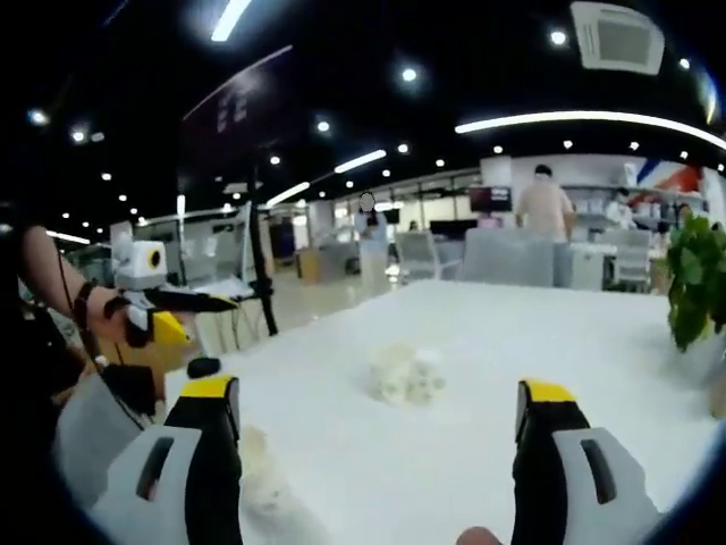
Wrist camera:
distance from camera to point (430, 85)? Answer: Estimated at 227.5 cm.
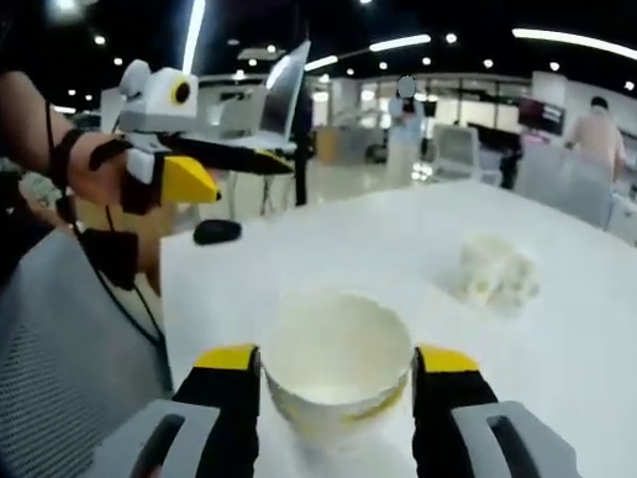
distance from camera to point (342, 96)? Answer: Estimated at 551.3 cm.
